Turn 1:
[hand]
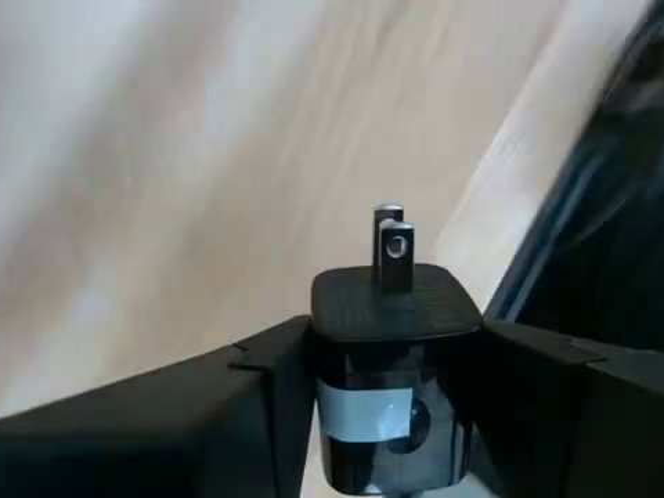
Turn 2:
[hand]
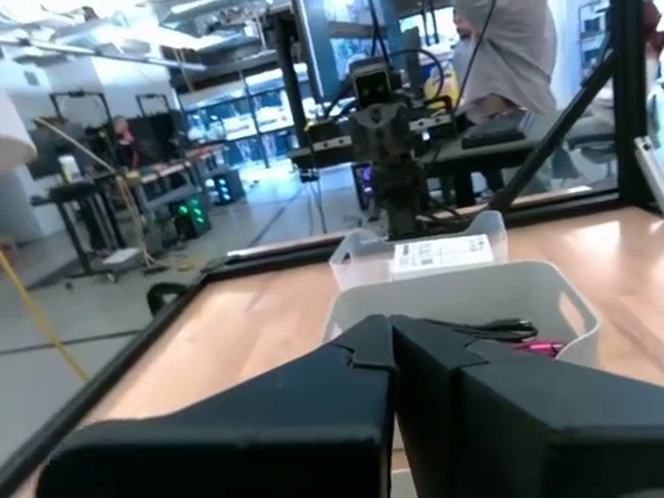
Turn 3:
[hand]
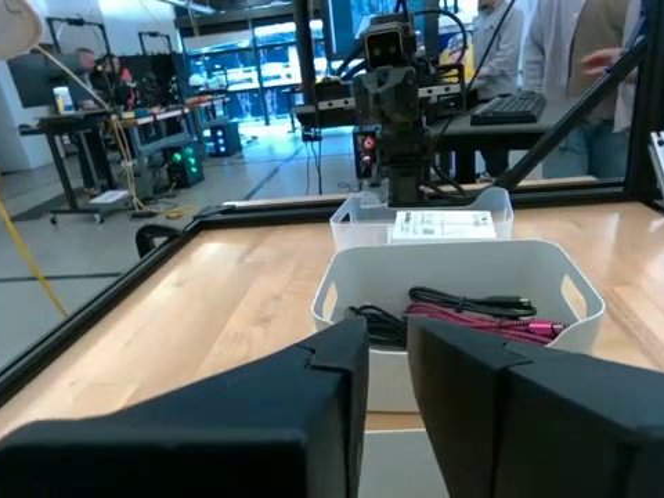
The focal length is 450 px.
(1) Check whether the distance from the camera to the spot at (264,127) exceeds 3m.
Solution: Yes
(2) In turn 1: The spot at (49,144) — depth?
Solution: 0.147m
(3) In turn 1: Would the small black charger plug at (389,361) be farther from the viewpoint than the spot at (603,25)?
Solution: No
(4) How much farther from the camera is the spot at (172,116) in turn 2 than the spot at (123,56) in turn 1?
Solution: 4.220m
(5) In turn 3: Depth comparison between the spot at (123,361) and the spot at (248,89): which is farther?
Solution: The spot at (248,89)
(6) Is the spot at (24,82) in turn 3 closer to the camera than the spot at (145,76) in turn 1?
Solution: No
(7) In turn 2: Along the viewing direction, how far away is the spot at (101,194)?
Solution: 3.723m
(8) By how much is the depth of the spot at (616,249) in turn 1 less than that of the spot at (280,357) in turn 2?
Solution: 0.279m
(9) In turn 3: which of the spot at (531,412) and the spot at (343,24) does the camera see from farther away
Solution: The spot at (343,24)
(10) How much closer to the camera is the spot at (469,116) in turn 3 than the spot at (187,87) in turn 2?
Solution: 3.347m
